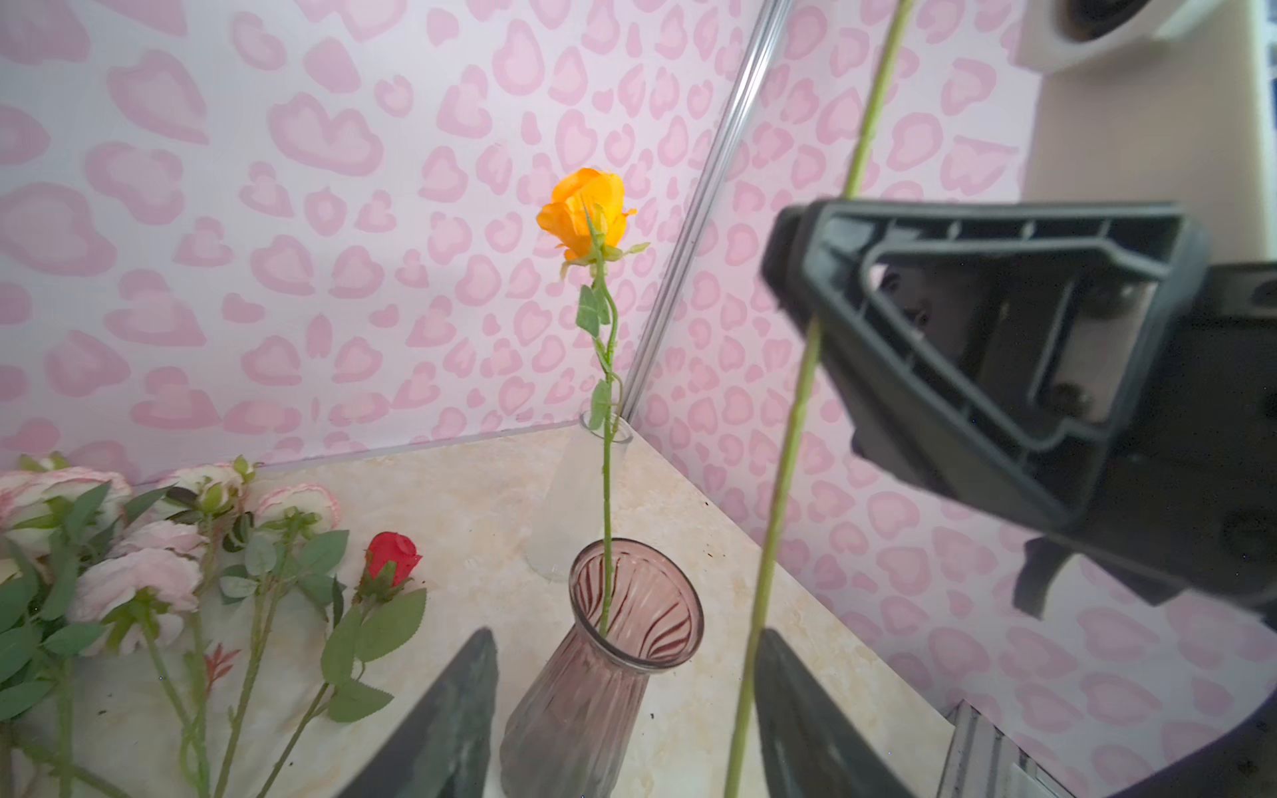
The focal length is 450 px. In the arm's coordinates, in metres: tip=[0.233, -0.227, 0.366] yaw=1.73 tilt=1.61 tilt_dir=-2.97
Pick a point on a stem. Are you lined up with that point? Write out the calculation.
Stem: at (312, 710)
Spot straight below the gripper: below the picture
Offset right in the picture ≈ -0.135 m
Offset up in the picture ≈ 0.169 m
Picture right, in the arm's axes = (cos(yaw), sin(yaw)) = (cos(1.73), sin(1.73)) = (-0.159, 0.987)
Picture up, in the arm's axes = (-sin(yaw), cos(yaw)) = (-0.987, -0.159)
Move = offset right × picture right + offset up × picture up = -0.135 × (-0.159, 0.987) + 0.169 × (-0.987, -0.159) = (-0.145, -0.160) m
Goal = tip + move = (0.233, -0.227) + (-0.145, -0.160) = (0.088, -0.387) m
Length of the move = √((-0.145)² + (-0.160)²) = 0.216 m
Lined up (within 0.02 m)? 0.216 ≥ 0.02, so no
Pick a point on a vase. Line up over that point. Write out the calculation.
Vase: at (569, 727)
Spot straight below the gripper: below the picture
Offset right in the picture ≈ 0.053 m
Offset up in the picture ≈ 0.139 m
Picture right, in the arm's axes = (cos(yaw), sin(yaw)) = (cos(1.73), sin(1.73)) = (-0.159, 0.987)
Picture up, in the arm's axes = (-sin(yaw), cos(yaw)) = (-0.987, -0.159)
Move = offset right × picture right + offset up × picture up = 0.053 × (-0.159, 0.987) + 0.139 × (-0.987, -0.159) = (-0.146, 0.030) m
Goal = tip + move = (0.233, -0.227) + (-0.146, 0.030) = (0.087, -0.197) m
Length of the move = √((-0.146)² + 0.030²) = 0.149 m
Lined up already (within 0.02 m)? 0.149 ≥ 0.02, so no
